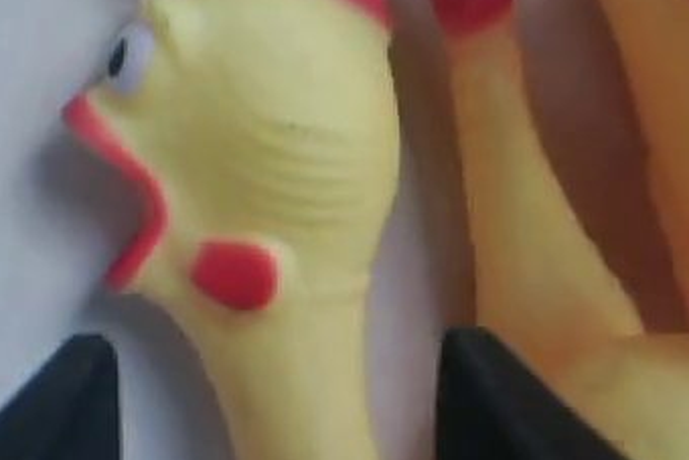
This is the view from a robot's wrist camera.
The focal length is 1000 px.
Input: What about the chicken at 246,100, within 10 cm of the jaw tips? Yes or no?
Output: Yes.
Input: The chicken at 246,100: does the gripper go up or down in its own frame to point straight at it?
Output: Up.
